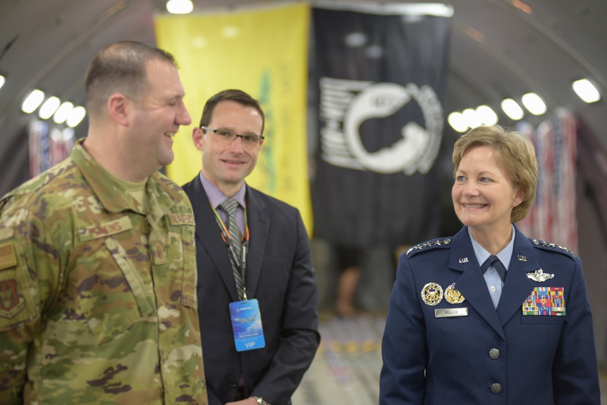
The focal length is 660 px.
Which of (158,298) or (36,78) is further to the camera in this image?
(36,78)

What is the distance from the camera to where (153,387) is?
6.34 ft

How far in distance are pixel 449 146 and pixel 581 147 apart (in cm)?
547

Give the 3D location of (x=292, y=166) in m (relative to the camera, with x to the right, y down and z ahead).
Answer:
(-0.11, -0.37, 6.73)

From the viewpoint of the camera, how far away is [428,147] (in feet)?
23.6

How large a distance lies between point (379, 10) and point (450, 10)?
2.53 ft

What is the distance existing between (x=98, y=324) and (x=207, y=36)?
5.54m

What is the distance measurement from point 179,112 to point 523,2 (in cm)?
563

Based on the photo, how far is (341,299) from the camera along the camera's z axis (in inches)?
444

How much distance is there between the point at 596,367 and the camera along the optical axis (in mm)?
2426

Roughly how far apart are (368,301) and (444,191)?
2597 mm

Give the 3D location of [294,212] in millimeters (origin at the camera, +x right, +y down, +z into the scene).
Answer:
(-41, 47, 3055)

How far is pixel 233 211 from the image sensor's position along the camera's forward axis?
2867mm

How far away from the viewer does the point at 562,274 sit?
2.50 meters

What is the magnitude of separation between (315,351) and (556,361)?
1046 mm

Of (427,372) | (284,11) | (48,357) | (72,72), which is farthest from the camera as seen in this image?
(72,72)

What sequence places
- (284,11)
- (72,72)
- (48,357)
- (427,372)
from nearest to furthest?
1. (48,357)
2. (427,372)
3. (284,11)
4. (72,72)

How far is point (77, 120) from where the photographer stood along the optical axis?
9.98 meters

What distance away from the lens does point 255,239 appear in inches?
111

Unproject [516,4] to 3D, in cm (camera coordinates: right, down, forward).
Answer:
(221, -206, 682)

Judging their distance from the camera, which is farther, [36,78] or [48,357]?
[36,78]

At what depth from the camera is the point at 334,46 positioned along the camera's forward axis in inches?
283

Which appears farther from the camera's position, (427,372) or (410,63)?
(410,63)
